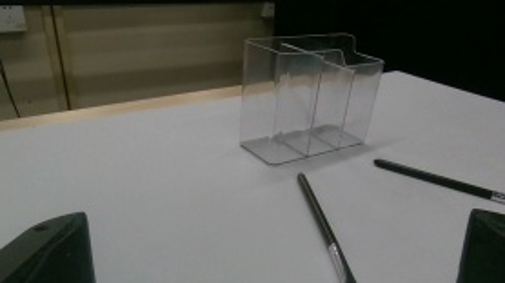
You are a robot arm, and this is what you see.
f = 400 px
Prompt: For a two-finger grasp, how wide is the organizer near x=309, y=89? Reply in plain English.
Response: The real width of the organizer near x=309, y=89 is roughly 13.0 centimetres.

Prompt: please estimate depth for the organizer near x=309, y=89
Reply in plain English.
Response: Along the camera's viewing axis, the organizer near x=309, y=89 is 33.8 centimetres out.

